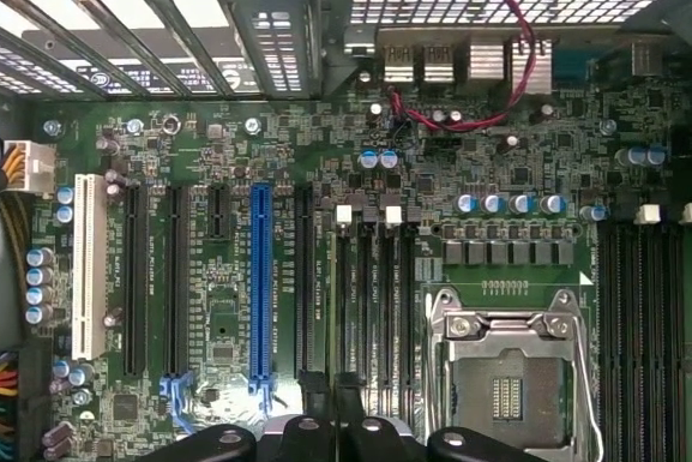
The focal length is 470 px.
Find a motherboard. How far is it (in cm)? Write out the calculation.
Location: (275, 241)
Endpoints: (47, 291), (599, 277)
Size in the image = sqrt((599 - 47)^2 + (291 - 277)^2) = 552 px
Actual size ≈ 26.7 cm
Distance = focal length * actual size / size in the image = 470 * 26.7 / 552 = 22.7 cm
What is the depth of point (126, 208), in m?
0.22
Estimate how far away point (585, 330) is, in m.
0.22
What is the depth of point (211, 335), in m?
0.23
